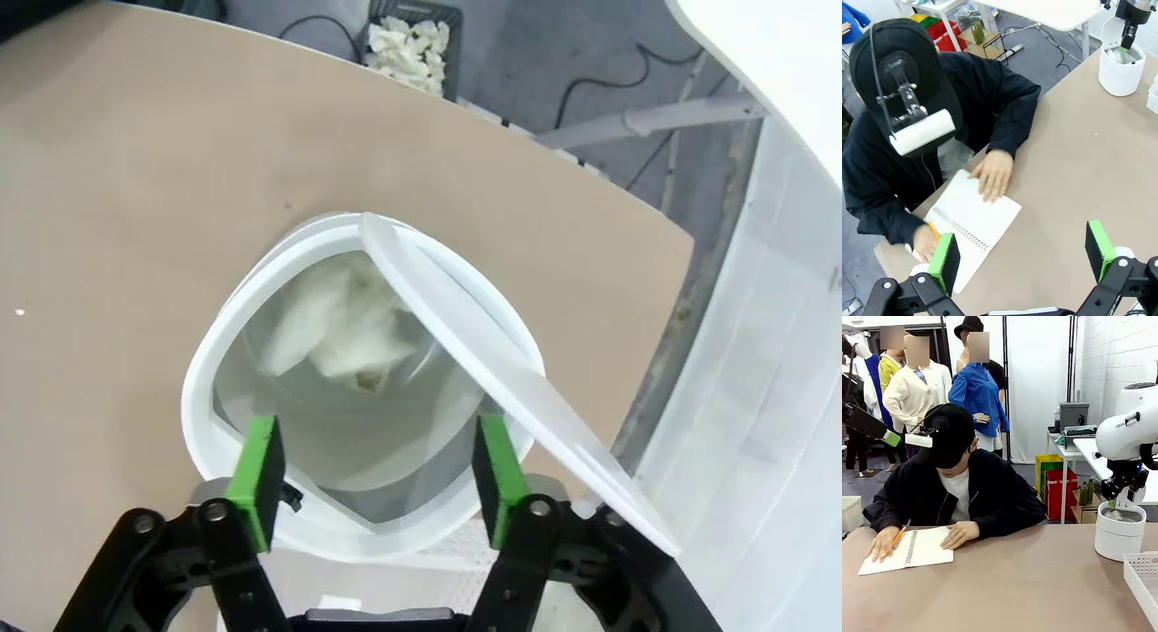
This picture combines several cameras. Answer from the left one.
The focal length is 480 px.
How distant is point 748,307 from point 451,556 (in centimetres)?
134.6

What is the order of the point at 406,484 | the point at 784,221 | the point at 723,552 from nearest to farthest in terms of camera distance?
the point at 406,484
the point at 723,552
the point at 784,221

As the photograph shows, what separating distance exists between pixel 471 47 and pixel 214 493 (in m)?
1.273

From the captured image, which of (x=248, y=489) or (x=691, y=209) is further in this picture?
(x=691, y=209)

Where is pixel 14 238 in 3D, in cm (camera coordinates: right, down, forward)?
(-27.2, -5.9, 23.2)

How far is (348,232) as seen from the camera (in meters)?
0.154

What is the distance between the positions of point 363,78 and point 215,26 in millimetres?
100

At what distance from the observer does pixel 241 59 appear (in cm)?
24.2

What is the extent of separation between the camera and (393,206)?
28.9 centimetres

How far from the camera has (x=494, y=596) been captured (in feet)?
0.250

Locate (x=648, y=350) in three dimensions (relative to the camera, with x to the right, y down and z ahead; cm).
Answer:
(18.6, 1.9, 36.5)

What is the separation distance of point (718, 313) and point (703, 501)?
0.591 m

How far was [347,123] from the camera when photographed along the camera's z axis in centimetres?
26.8

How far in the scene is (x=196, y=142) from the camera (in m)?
0.250

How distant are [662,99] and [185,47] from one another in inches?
57.67

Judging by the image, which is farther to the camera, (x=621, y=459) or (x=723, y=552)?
(x=621, y=459)

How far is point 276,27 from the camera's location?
952mm

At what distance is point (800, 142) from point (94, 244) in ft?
2.142

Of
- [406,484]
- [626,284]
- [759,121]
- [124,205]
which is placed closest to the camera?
[406,484]

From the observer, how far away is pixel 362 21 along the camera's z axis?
1005 millimetres

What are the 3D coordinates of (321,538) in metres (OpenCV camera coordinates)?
(-0.042, 0.088, 0.184)

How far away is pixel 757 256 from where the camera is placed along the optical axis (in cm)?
122.1

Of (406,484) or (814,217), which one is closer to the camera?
(406,484)
